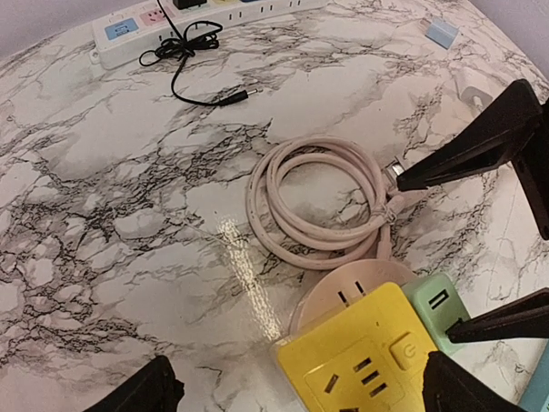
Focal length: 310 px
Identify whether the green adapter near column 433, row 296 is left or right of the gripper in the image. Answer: It's right for the green adapter near column 433, row 296.
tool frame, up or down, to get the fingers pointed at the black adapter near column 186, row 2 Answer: In gripper coordinates, pointing straight at the black adapter near column 186, row 2 requires the gripper to move up.
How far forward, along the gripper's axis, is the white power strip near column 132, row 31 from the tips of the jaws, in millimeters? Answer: 243 millimeters more.
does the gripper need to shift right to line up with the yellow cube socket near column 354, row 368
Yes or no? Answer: yes
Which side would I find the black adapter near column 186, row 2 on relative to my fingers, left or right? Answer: Left!
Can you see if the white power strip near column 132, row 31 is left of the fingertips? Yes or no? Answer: yes
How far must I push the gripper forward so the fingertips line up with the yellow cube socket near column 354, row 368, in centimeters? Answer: The yellow cube socket near column 354, row 368 is 1.0 centimeters ahead.
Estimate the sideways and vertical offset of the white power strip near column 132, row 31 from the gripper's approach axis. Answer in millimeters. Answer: Move the gripper 173 millimeters to the left and 158 millimeters up.
